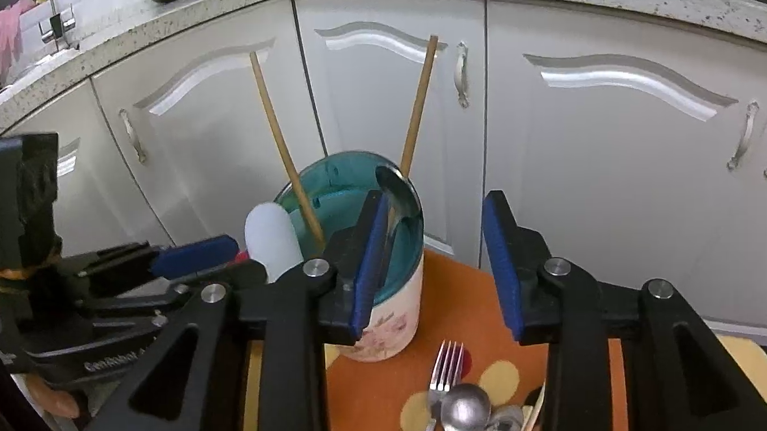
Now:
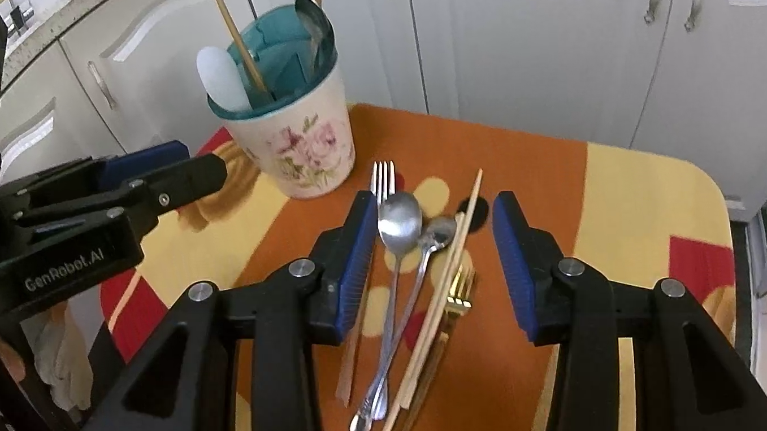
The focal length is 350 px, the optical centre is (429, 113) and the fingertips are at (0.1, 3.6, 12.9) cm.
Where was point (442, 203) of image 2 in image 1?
[510, 391]
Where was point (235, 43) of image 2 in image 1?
[292, 188]
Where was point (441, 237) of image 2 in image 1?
[506, 426]
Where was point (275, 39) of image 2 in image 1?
[344, 183]
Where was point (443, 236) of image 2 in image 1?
[507, 425]
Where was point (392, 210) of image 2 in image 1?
[456, 401]
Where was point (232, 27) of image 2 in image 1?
[290, 168]
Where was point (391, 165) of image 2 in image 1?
[461, 346]
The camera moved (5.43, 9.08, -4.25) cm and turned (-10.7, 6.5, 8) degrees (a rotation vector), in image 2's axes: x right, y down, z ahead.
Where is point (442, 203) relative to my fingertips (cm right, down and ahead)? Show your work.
Same point in image 1: (510, 391)
Lens distortion: too large to triangulate
Estimated depth ≈ 29.0 cm
Right of the camera ≈ 1.1 cm
Down from the camera ≈ 7.7 cm
From the fingertips = (right, down, depth) − fingertips = (1.1, 7.7, 29.0) − (0.1, 3.6, 12.9) = (1.0, 4.1, 16.1) cm
Between the fingers? no
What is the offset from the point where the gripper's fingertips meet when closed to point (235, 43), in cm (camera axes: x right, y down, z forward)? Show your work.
Same point in image 1: (292, 188)
Lens distortion: too large to triangulate
Estimated depth ≈ 28.5 cm
Right of the camera ≈ -18.0 cm
Down from the camera ≈ -6.5 cm
From the fingertips = (right, down, depth) − fingertips = (-18.0, -6.5, 28.5) − (0.1, 3.6, 12.9) = (-18.1, -10.1, 15.6) cm
Between the fingers? no
